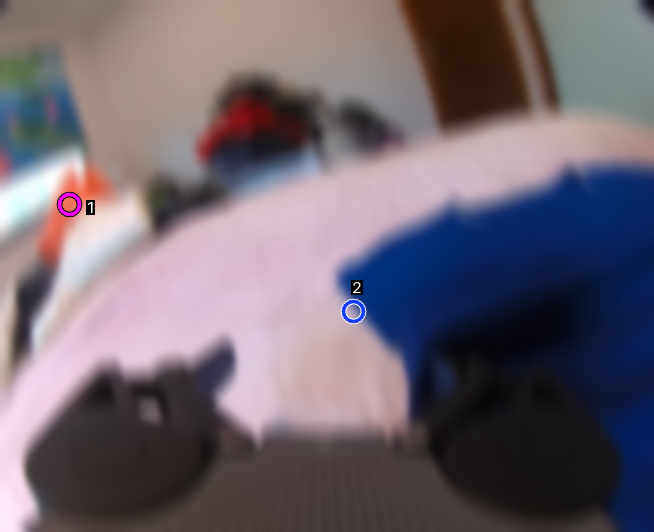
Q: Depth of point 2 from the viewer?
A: About 22.8 cm
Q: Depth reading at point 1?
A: About 76.1 cm
